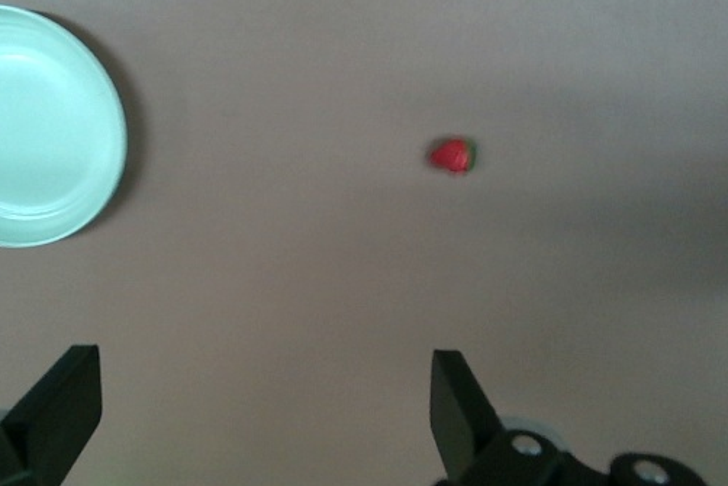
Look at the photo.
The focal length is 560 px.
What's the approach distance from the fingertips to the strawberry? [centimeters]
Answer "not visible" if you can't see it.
Estimated 29.4 cm.

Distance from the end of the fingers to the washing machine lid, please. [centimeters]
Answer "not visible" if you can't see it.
not visible

